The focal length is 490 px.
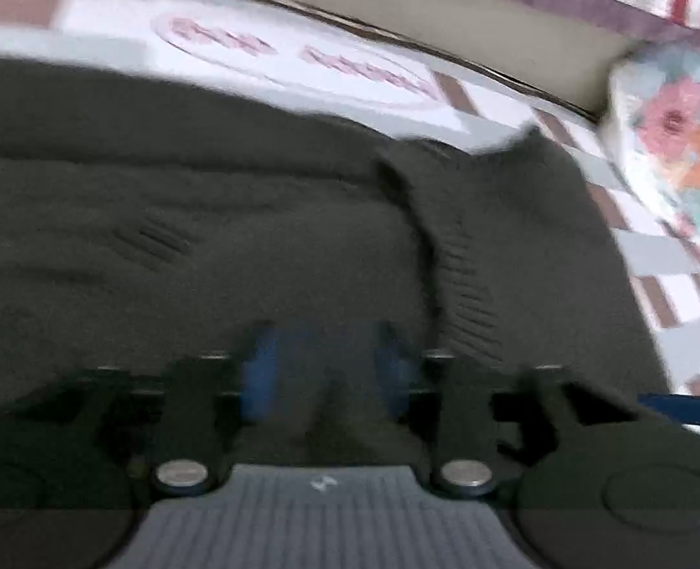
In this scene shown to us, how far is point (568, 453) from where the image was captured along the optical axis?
0.221 feet

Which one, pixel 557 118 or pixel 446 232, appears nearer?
pixel 446 232

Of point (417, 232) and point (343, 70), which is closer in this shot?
point (417, 232)

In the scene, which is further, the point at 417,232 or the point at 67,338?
the point at 417,232

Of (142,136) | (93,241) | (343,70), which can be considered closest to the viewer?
(93,241)

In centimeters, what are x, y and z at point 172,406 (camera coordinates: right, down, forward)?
(-3.0, 2.2, 7.9)

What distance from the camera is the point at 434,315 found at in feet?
0.789

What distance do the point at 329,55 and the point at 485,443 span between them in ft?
1.333

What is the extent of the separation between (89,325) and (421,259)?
166 millimetres

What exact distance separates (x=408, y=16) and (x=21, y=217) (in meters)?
0.444

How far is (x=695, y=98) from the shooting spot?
633mm

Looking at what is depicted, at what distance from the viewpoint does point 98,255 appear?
203mm

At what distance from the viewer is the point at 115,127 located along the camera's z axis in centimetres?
22.7

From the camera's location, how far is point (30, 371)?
0.159 m

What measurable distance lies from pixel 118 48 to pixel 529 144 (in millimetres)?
307

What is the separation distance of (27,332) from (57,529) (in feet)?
0.495

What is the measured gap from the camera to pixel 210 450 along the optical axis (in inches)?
2.68

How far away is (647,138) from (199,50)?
2.410ft

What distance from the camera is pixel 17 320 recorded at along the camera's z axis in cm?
16.5

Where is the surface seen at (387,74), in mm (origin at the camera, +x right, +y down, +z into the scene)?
(39, -201, 437)

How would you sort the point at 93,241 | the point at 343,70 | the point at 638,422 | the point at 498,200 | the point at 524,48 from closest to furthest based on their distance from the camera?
the point at 638,422 → the point at 93,241 → the point at 498,200 → the point at 343,70 → the point at 524,48

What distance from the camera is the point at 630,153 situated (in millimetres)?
629

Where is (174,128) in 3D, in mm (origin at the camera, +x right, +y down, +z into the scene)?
(-98, -86, 249)
